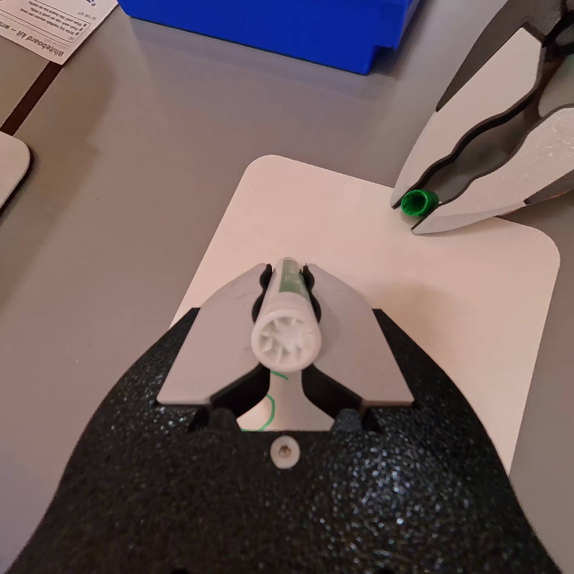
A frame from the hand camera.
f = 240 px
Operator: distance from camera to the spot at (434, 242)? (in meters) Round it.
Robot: Approximately 0.17 m.
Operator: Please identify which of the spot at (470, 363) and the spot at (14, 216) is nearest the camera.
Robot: The spot at (470, 363), it seems.
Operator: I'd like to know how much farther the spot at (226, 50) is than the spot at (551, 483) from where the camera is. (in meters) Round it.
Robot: Roughly 0.09 m farther from the camera.
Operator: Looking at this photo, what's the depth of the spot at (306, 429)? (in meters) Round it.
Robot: About 0.16 m from the camera.
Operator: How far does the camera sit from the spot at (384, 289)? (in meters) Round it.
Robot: Depth: 0.17 m.
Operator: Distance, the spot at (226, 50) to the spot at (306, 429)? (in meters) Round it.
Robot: Roughly 0.33 m in a straight line.
